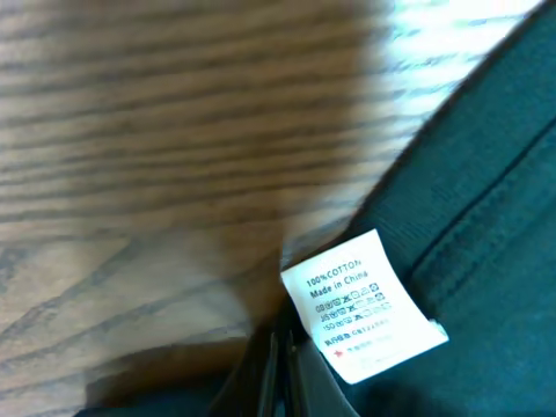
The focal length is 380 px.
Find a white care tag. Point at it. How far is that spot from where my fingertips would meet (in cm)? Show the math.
Where the fingertips would meet: pixel (279, 342), depth: about 9.5 cm
White care tag: pixel (371, 330), depth: about 8.6 cm
Ahead = object depth - fingertip depth = 8.6 - 9.5 = -0.9 cm
Right of the fingertips: about 2.1 cm
Down from the fingertips: about -0.6 cm
Total distance = sqrt(ahead^2 + right^2 + down^2) = sqrt((-0.9)^2 + 2.1^2 + (-0.6)^2) = 2.4 cm
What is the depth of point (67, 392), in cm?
11.5
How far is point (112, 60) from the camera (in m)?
0.072
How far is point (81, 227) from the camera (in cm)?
8.9
